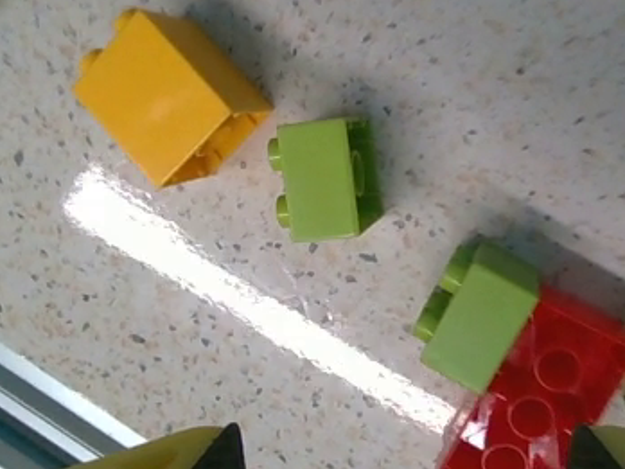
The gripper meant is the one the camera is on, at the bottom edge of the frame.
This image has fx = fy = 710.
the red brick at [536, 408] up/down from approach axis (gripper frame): 2.5 in down
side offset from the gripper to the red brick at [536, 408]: 1.5 in right
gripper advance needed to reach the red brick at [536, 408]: 3.1 in
